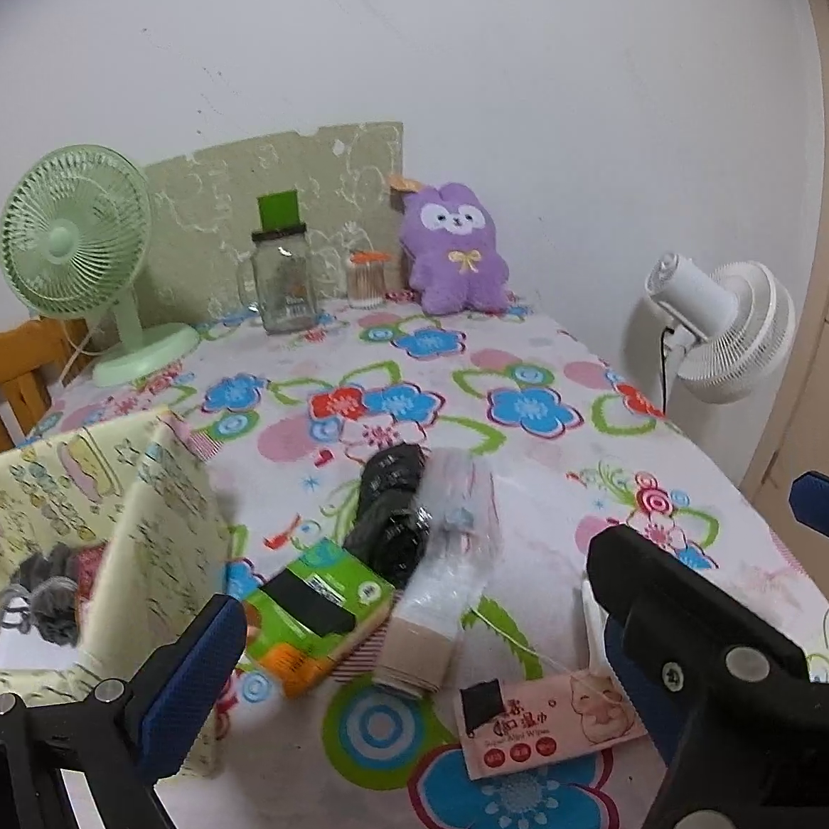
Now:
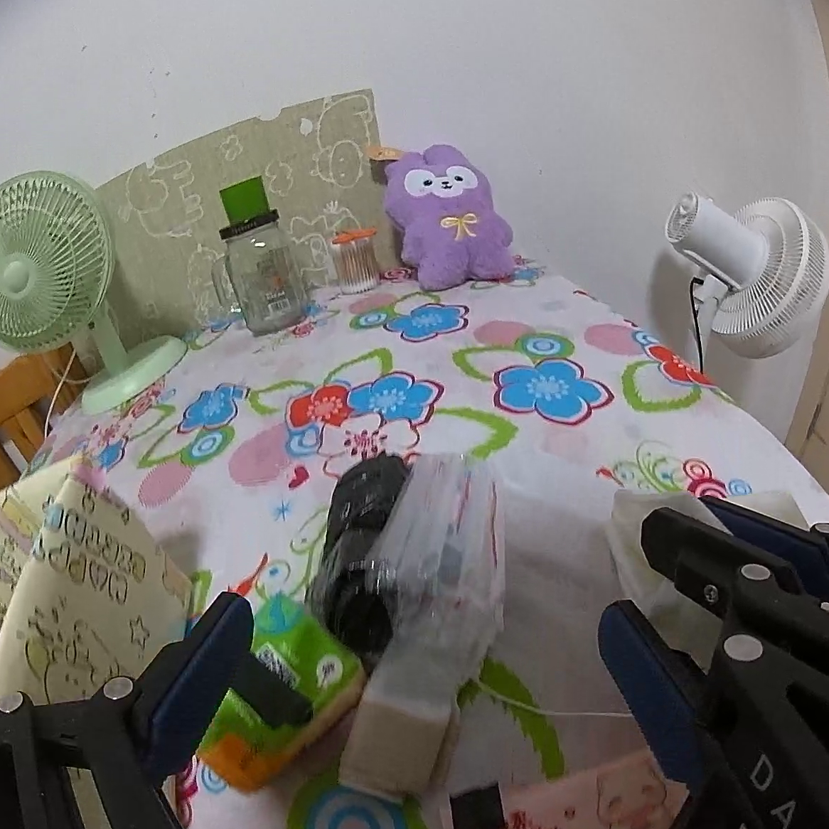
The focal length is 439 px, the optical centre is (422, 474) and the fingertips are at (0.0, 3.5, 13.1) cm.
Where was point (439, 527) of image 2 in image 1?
[457, 494]
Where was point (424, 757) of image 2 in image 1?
[440, 661]
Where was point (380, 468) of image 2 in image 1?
[403, 452]
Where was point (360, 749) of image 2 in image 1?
[390, 653]
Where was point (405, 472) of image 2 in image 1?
[423, 457]
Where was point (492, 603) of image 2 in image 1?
[490, 554]
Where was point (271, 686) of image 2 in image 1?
[320, 604]
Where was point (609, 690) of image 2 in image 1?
[577, 624]
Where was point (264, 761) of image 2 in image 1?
[313, 664]
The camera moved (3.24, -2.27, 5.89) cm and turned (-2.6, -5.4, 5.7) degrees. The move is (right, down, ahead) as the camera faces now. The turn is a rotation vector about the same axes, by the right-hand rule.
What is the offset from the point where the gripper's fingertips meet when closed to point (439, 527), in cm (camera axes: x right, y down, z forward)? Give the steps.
In image 1: (457, 494)
Lens distortion: small
With the camera's turn undone = (457, 494) rotated by (2.6, 5.4, -5.7) degrees = (500, 469)
Disparity in x = 500 - 439 = 61 px
Pixels from centre = 500 - 422 = 78 px
Depth = (focal length × move right - pixels from centre × move ahead) / disparity = (439 × 3.24 - 78 × 5.89) / 61 = (1422.36 - 459.42) / 61 = 962.94 / 61 = 15.8 cm
Right of the camera = (x - centre x) × depth / focal length = (439 - 422) × 15.8 / 439 = 0.6 cm
Down from the camera = (y - centre y) × depth / focal length = (527 - 474) × 15.8 / 439 = 1.9 cm
Offset = (right, down, depth) - fingertips = (0.6, 1.9, 15.8) - (0.0, 3.5, 13.1) = (0.6, -1.6, 2.7) cm
Between the fingers? no
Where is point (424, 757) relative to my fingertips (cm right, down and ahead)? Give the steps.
In image 1: (440, 661)
Lens distortion: too large to triangulate
Estimated depth ≈ 12.7 cm
Right of the camera ≈ 0.1 cm
Down from the camera ≈ 9.7 cm
Offset = (right, down, depth) - fingertips = (0.1, 9.7, 12.7) - (0.0, 3.5, 13.1) = (0.1, 6.2, -0.4) cm
Between the fingers? no
